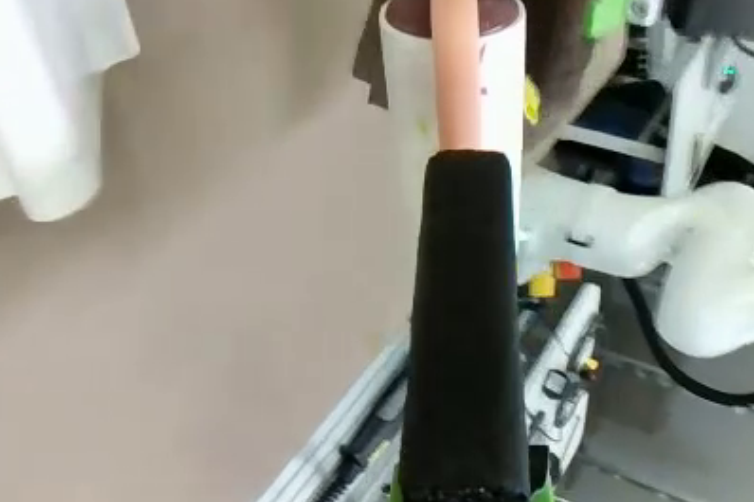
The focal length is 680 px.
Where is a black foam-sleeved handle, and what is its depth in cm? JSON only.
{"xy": [465, 487], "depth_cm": 9.7}
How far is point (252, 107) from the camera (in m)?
0.354
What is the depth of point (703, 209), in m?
0.846
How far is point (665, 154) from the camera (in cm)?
195.8
